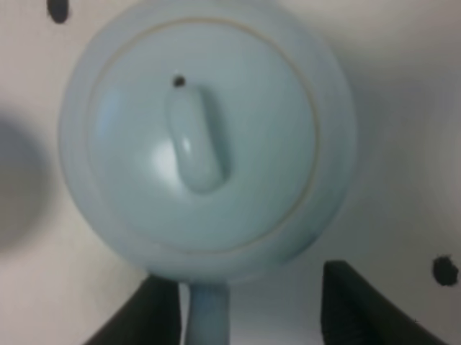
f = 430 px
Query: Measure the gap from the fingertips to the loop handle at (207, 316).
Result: ~19mm
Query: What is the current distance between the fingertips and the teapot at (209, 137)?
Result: ~53mm
